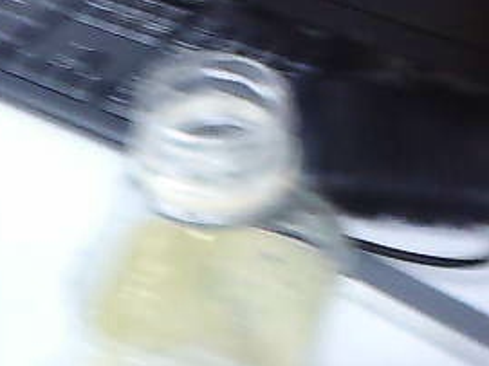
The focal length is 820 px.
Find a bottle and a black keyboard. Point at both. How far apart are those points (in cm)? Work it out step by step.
Bottle: pixel (212, 282), depth ~ 17.2 cm
Black keyboard: pixel (51, 26), depth ~ 44.7 cm
Gap across the image ~ 10.7 cm
Depth gap = 44.7 - 17.2 = 27.5 cm
Distance = sqrt(gap across the image**2 + depth gap**2) = sqrt(10.7**2 + 27.5**2) = 29.5 cm
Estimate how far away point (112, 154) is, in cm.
40.1
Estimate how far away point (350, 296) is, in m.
0.329
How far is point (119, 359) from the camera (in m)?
0.179
